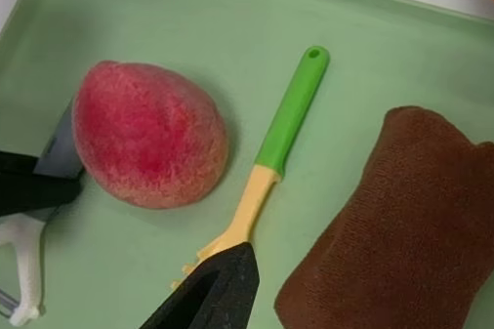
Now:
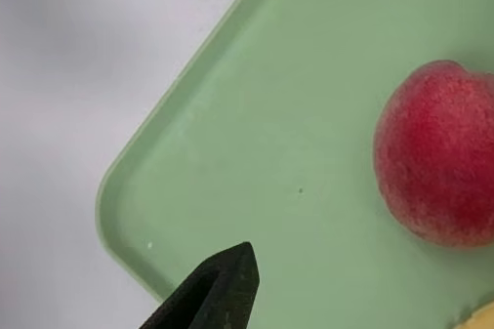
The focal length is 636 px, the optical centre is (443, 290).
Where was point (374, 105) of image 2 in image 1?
hidden
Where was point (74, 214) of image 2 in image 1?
out of view
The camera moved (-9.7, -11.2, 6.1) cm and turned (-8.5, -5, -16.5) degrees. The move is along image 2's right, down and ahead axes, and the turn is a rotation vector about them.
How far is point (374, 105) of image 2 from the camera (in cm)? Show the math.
Match in image 1: hidden, so can't triangulate
Estimated depth ≈ 31.4 cm
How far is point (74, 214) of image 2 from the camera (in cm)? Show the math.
Match in image 1: out of view, so can't triangulate
Estimated depth ≈ 34.5 cm
